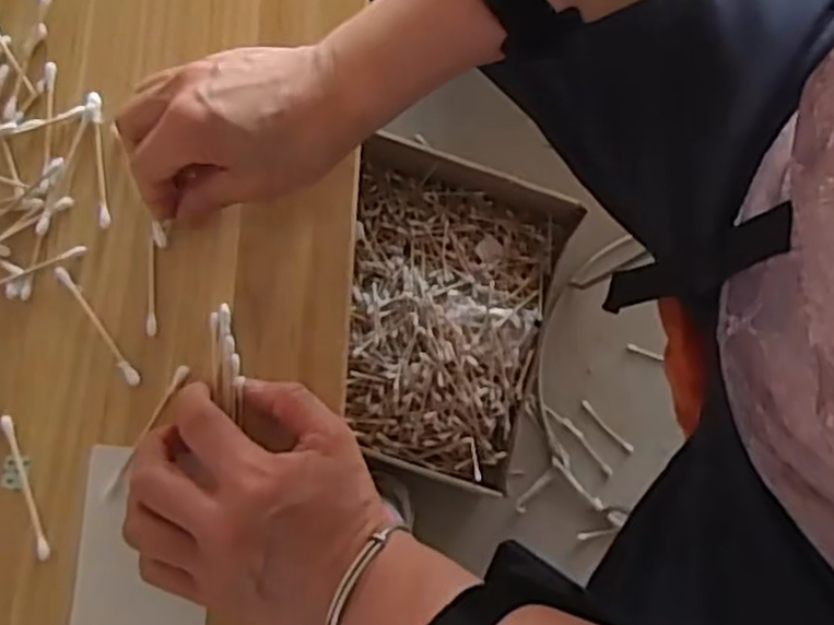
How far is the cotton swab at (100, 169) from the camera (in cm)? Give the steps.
Opposite edges: (92, 92), (107, 227)
Physical size ≈ 7.2 cm
Size in the image = √((107 − 92)² + (227 − 92)²) = 136 px
Focal length ≈ 840 px
Distance from the camera = focal length × physical size / size in the image = 840 × 7.2 / 136 = 44.5 cm
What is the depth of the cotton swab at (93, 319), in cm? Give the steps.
Opposite edges: (57, 266), (138, 386)
Physical size ≈ 7.5 cm
Size in the image = √((138 − 57)² + (386 − 266)²) = 145 px
Distance from the camera = focal length × physical size / size in the image = 840 × 7.5 / 145 = 43.4 cm
